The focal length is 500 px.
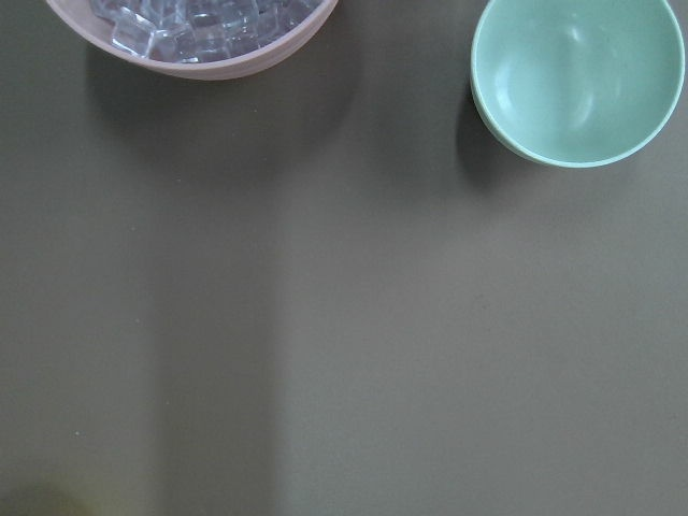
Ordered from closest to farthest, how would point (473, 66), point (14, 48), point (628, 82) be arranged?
point (473, 66), point (628, 82), point (14, 48)

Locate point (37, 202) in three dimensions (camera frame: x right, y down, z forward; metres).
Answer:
(-0.229, -0.040, 0.369)

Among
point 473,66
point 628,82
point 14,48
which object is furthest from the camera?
point 14,48

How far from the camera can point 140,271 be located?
1.214 ft

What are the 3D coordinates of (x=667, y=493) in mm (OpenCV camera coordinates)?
(245, 181, 376)

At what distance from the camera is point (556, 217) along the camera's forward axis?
0.374 meters

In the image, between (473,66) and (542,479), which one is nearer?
(473,66)

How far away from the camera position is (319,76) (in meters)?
0.371

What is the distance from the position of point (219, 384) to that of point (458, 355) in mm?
180

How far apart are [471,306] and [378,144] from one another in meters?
0.140

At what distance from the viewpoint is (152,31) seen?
0.312 m

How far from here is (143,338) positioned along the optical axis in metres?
0.370

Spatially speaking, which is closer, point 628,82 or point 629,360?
point 628,82

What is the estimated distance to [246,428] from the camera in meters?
0.372

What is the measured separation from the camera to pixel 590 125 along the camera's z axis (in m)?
0.361

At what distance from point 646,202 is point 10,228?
477mm

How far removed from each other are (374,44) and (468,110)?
8.5 cm

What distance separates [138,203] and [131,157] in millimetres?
35

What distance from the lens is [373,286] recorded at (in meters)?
0.372

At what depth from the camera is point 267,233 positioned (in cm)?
37.1

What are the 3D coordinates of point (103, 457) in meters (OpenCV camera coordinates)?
(-0.180, 0.150, 0.370)

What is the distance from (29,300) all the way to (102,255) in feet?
0.210

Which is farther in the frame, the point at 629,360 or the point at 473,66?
the point at 629,360
